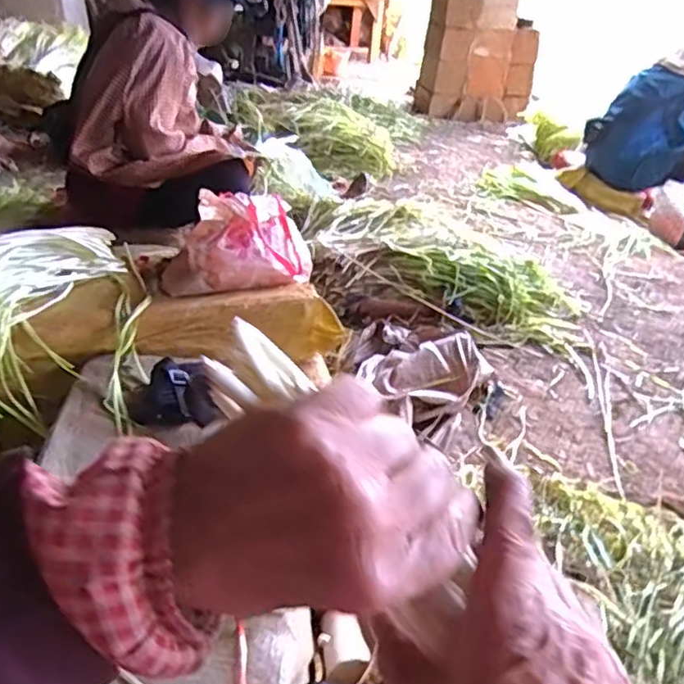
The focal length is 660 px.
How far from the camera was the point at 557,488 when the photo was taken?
3.889 ft

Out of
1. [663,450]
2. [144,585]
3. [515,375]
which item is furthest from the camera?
[515,375]

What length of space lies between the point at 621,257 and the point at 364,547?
2.19 m

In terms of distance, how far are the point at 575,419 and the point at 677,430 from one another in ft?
0.70

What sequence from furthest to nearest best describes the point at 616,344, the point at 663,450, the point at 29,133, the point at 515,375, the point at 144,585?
1. the point at 29,133
2. the point at 616,344
3. the point at 515,375
4. the point at 663,450
5. the point at 144,585

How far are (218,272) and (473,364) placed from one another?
57.9cm

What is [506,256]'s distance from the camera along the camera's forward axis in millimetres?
1785

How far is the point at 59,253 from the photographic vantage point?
119.3 cm

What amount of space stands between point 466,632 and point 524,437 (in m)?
1.17

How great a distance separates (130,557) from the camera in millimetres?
229

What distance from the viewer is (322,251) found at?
1.62 meters

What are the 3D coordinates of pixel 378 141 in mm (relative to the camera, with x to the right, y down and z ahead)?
(147, -821, 2687)

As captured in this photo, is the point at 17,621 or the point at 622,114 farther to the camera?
the point at 622,114

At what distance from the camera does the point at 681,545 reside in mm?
1072

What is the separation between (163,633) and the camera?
0.24 m

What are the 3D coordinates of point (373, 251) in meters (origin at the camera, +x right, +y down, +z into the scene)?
(0.082, -0.232, 1.676)

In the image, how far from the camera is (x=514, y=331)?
1.72 metres

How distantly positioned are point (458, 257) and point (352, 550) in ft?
5.01

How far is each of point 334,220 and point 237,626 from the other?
1327 millimetres

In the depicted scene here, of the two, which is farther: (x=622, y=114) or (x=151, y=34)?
(x=622, y=114)

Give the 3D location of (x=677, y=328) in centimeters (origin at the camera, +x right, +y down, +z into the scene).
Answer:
(91.6, -3.6, 179.4)

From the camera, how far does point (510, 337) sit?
1698mm
